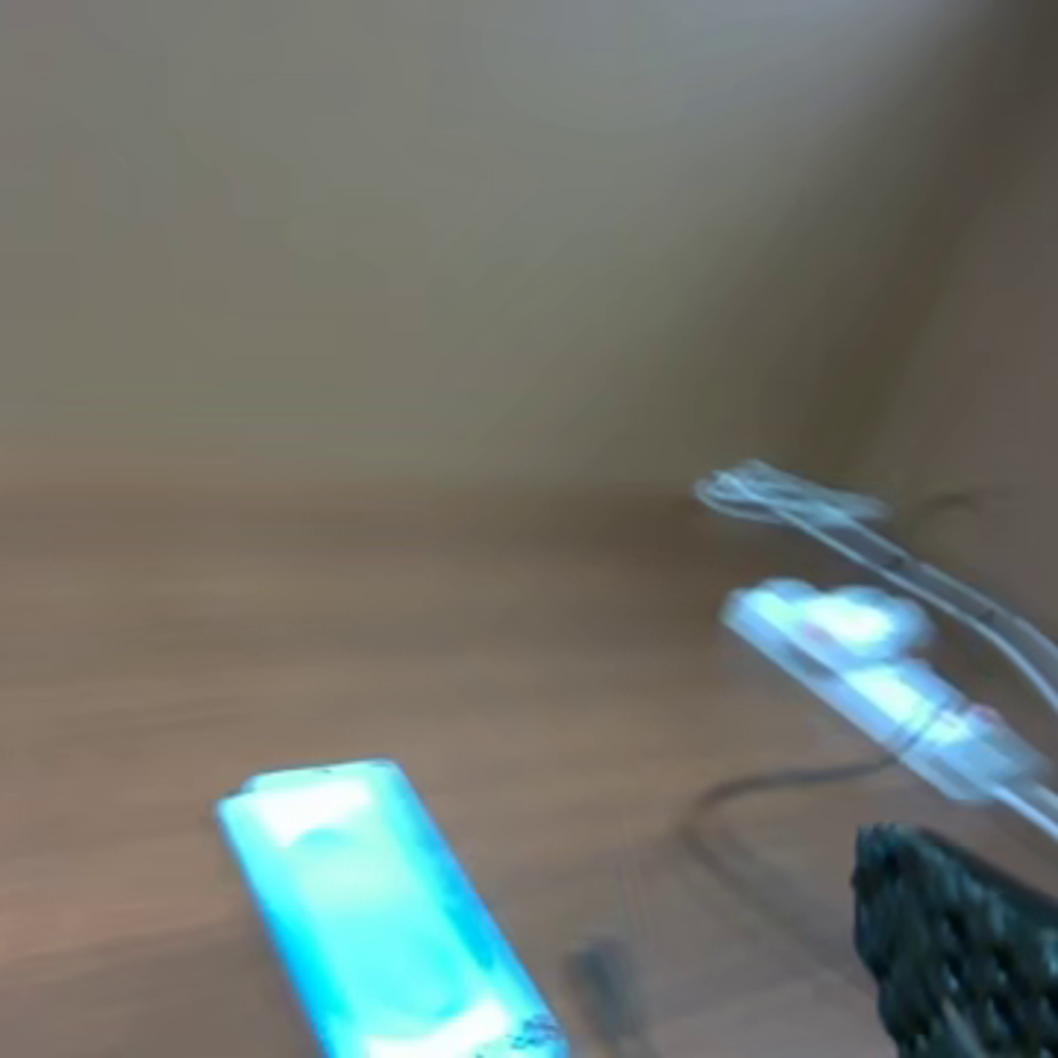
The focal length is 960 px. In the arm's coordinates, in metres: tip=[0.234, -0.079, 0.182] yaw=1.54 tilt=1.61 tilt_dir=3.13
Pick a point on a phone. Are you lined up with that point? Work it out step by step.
Phone: at (412, 985)
Where the gripper would land, going straight down: below the image
Offset right in the image ~ 0.051 m
Offset up in the image ~ 0.164 m
Image right, in the arm's axes = (cos(yaw), sin(yaw)) = (cos(1.54), sin(1.54)) = (0.031, 1.000)
Image up, in the arm's axes = (-sin(yaw), cos(yaw)) = (-1.000, 0.031)
Move = offset right * image right + offset up * image up = 0.051 * (0.031, 1.000) + 0.164 * (-1.000, 0.031) = (-0.162, 0.056) m
Goal = tip + move = (0.234, -0.079) + (-0.162, 0.056) = (0.072, -0.023) m
Length of the move = sqrt((-0.162)**2 + 0.056**2) = 0.171 m
Lined up (within 0.02 m)? 0.171 >= 0.02, so no
